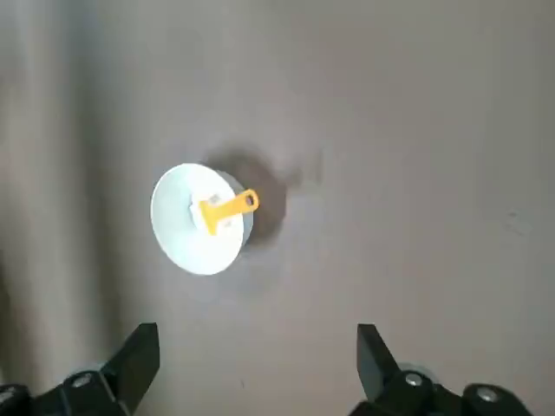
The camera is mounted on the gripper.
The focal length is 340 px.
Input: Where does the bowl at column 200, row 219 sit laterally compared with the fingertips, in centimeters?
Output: Probably 8 cm to the left.
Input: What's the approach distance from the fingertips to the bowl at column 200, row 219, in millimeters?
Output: The bowl at column 200, row 219 is 235 mm ahead.
